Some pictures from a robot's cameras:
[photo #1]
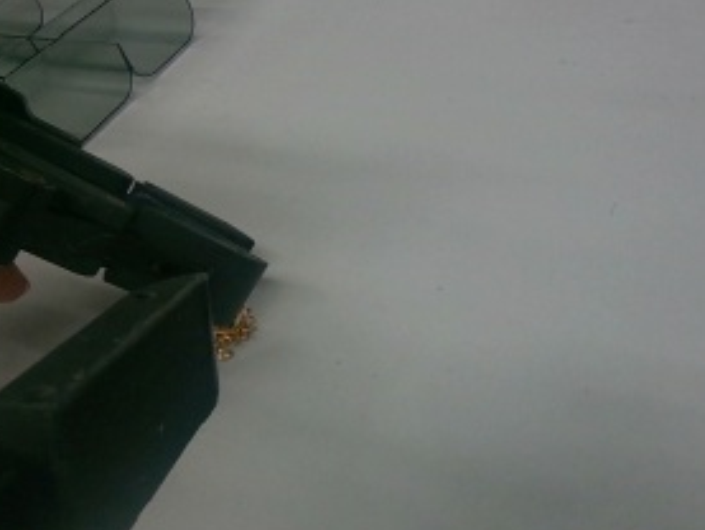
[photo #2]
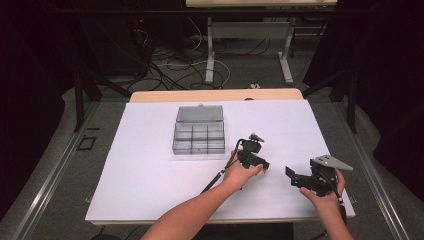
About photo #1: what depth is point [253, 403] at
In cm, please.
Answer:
17.4
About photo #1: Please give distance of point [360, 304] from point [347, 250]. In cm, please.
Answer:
2.6
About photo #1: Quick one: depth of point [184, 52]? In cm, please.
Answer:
33.8
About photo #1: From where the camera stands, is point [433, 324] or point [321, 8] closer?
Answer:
point [433, 324]
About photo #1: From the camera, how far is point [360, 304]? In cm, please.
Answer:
18.9
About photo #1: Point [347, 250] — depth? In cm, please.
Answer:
20.7
